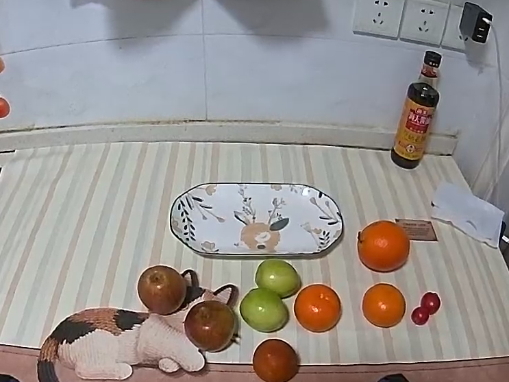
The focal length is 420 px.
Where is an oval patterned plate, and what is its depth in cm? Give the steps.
Pixel: (321, 203)
Edges: (168, 219), (344, 221)
Apparent size = √((344 - 168)² + (221 - 219)²) = 176 px
Physical size ≈ 28.2 cm
Distance from the camera = focal length · physical size / apparent size = 420 · 28.2 / 176 = 67.3 cm
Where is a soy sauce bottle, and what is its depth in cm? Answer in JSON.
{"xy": [416, 117], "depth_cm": 67.4}
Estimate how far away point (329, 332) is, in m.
0.550
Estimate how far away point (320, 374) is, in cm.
51.2
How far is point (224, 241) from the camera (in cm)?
65.2
